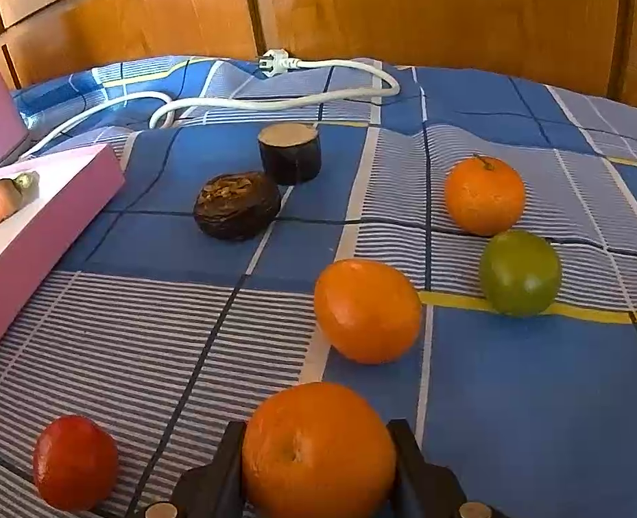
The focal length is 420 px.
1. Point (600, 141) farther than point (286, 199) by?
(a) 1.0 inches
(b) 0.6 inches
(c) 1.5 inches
c
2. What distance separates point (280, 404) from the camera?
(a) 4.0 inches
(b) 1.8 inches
a
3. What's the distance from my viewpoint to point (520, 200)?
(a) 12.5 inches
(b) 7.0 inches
b
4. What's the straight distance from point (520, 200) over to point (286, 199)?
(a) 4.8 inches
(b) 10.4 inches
a
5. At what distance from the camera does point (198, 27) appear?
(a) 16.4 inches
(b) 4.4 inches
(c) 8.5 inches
a
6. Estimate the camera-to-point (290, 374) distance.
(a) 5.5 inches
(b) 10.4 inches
a
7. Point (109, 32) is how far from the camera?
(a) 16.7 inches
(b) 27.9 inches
a
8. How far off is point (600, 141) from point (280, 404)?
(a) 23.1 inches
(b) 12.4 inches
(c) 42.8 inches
b
